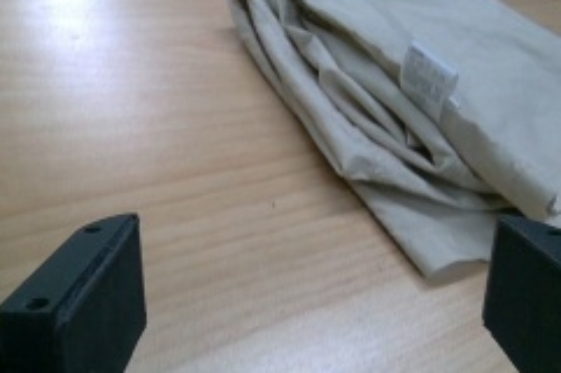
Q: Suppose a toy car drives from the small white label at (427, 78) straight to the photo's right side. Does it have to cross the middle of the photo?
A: No
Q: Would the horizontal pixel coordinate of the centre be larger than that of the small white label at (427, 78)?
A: No
